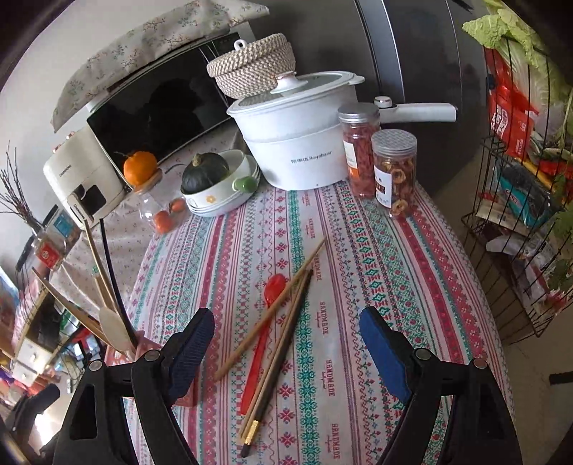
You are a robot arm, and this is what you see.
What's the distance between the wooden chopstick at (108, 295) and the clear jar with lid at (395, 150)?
33.2 cm
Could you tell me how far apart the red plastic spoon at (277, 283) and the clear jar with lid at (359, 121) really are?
24.0 cm
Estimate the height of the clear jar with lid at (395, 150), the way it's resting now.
11.7 cm
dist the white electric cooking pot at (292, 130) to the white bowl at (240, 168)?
13.4 cm
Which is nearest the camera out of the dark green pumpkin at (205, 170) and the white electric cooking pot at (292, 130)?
The white electric cooking pot
